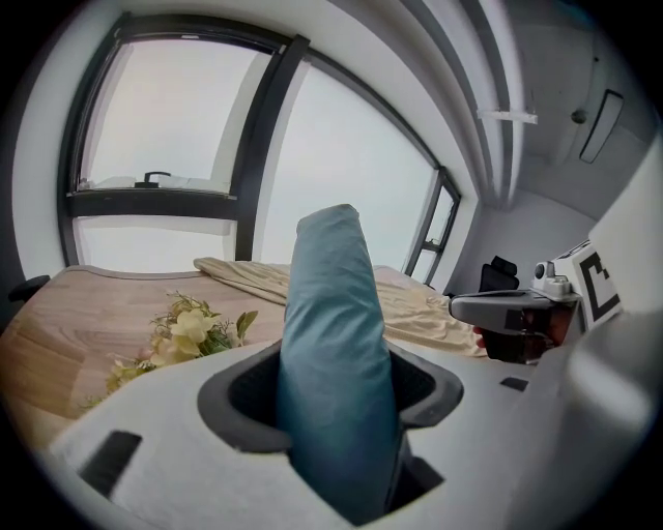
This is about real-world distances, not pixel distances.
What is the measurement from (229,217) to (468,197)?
281.8 cm

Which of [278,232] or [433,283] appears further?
[433,283]

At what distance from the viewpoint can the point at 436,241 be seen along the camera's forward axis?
200.0 centimetres

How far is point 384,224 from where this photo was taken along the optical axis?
1264 mm

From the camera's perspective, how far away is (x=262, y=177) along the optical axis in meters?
0.565

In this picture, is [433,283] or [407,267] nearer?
[407,267]

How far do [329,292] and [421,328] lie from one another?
378mm

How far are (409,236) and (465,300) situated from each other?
1.648 m

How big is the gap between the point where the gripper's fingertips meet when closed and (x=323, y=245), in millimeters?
69

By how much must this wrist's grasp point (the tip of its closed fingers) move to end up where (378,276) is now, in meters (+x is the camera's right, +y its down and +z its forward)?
(0.190, 0.004, 0.542)

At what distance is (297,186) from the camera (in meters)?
0.758

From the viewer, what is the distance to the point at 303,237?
0.128 meters

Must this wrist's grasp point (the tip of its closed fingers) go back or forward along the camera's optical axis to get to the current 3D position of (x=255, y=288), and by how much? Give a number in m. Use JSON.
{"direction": "forward", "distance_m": 0.242}

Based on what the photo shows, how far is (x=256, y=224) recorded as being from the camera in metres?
0.694

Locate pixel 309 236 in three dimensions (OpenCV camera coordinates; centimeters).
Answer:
(-1.9, -2.2, 12.5)

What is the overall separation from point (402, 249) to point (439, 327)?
53.27 inches

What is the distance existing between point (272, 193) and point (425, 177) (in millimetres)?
1488

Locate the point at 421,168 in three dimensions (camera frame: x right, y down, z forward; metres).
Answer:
(0.852, -0.920, 1.250)

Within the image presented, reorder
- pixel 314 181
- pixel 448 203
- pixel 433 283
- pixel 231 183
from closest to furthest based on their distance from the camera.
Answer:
pixel 231 183
pixel 314 181
pixel 448 203
pixel 433 283

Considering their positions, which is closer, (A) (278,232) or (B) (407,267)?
(A) (278,232)

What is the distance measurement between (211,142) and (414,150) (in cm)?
147.6

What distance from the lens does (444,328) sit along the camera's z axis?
36.6 cm

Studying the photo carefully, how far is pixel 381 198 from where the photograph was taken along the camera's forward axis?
1123 mm

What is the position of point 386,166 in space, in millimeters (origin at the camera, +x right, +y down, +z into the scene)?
(405, -727, 1020)

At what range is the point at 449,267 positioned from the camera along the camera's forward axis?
6.837ft

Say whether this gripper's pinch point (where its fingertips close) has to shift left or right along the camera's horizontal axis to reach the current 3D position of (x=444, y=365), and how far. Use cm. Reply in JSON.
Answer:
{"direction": "right", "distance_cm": 4.3}

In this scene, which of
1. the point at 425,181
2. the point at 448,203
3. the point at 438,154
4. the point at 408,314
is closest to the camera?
the point at 408,314
